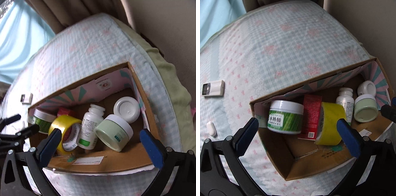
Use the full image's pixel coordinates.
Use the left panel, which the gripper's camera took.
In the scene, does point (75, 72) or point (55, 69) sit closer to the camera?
point (75, 72)

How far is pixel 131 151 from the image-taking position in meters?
0.146

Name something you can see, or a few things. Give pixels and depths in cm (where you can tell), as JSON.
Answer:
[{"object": "white remote", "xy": [27, 98], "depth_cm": 40.5}, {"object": "pale green jar", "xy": [114, 132], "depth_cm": 14.9}, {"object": "green-labelled white-lidded jar", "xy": [43, 120], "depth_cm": 21.5}, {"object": "yellow tape roll", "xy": [67, 132]}, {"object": "white bottle", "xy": [90, 129], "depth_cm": 19.2}, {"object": "white round lid", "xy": [126, 109], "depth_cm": 17.1}]

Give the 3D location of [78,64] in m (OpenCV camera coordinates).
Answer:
(-0.072, -0.128, 0.326)

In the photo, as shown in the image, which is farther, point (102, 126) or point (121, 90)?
point (121, 90)

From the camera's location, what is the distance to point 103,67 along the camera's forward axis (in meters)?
0.277

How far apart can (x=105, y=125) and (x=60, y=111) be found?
0.147m

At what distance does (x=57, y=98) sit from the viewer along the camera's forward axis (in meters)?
0.211

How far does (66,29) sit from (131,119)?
0.659m

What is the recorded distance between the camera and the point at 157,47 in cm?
40.2

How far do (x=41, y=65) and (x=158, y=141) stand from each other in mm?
599

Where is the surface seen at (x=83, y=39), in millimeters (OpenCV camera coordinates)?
(-67, -277, 366)

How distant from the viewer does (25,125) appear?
1.264 ft

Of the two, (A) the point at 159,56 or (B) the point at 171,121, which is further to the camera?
(A) the point at 159,56

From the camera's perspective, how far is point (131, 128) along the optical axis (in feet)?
0.490

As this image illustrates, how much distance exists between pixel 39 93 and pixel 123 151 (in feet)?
1.382

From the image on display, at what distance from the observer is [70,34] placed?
1.426 feet

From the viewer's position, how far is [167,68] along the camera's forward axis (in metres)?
0.210
